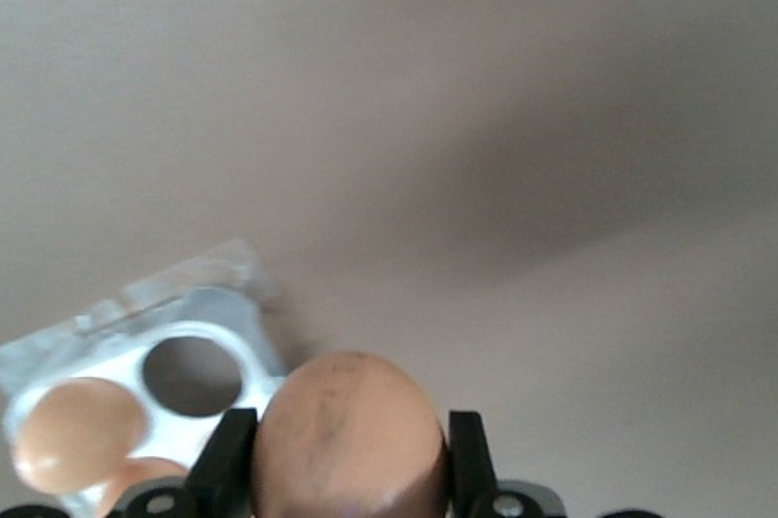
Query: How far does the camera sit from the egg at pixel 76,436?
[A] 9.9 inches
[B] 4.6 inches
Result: [A]
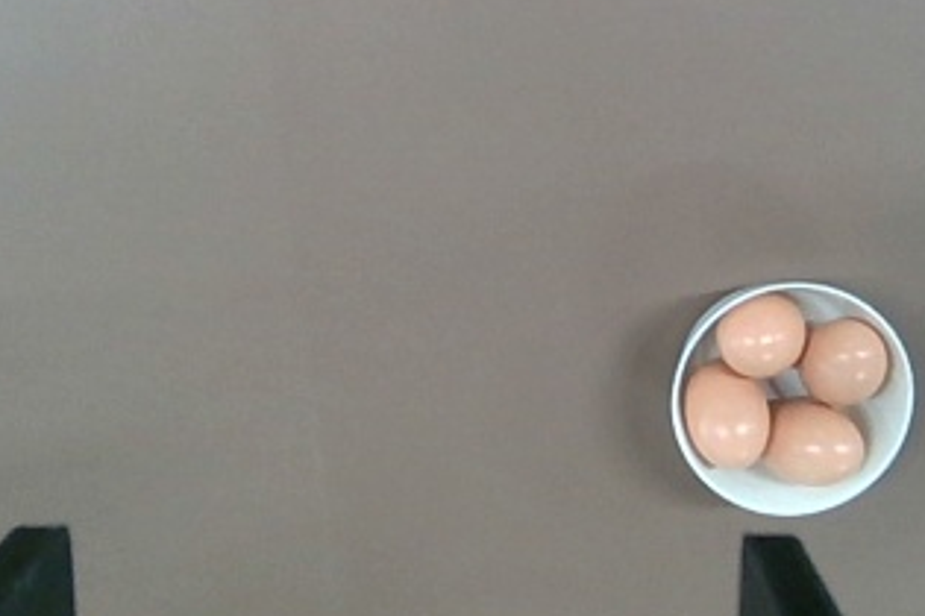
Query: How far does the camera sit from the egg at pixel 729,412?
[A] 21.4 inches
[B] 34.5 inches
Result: [A]
